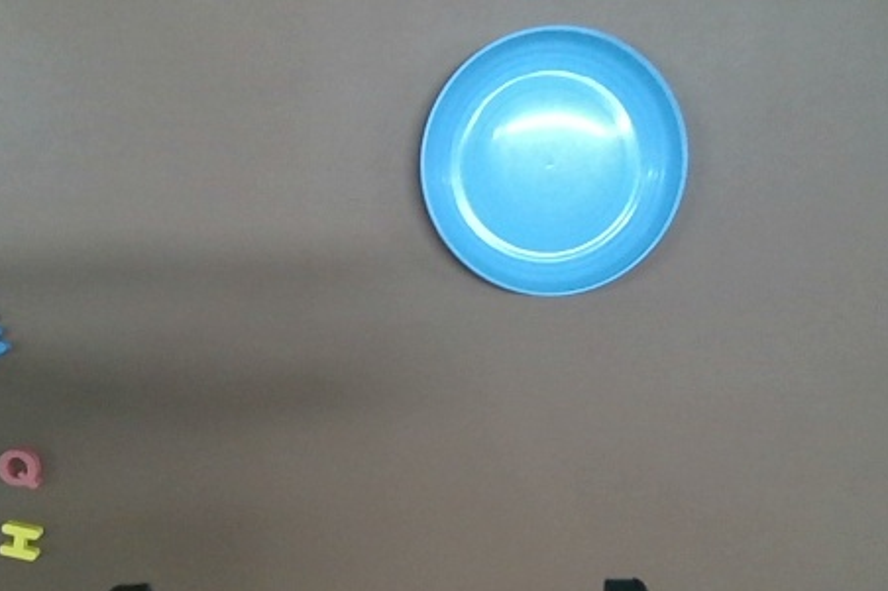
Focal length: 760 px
Prompt: Give your best guess for how wide the plate at pixel (553,154) is. (Unit: mm)
Response: 195 mm

Prompt: From where this photo was taken, how far away is the plate at pixel (553,154)? (Unit: mm)
Response: 574 mm

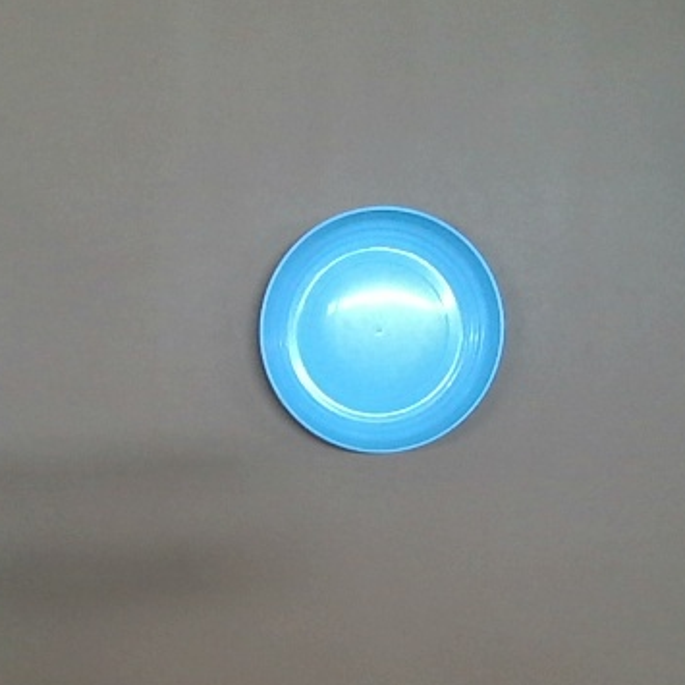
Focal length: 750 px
Prompt: From where this photo was taken, how far away is the plate at pixel (383,315)? (Unit: mm)
Response: 614 mm

